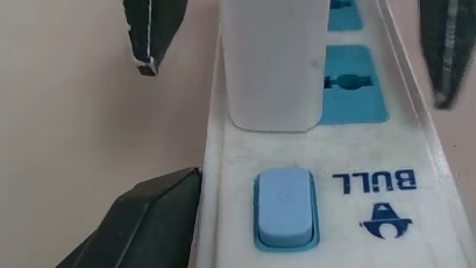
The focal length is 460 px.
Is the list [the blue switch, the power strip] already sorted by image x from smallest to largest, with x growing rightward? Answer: yes
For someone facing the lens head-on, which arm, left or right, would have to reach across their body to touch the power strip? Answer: right
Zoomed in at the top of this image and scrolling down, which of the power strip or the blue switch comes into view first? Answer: the blue switch
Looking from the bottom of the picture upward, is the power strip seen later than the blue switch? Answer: no
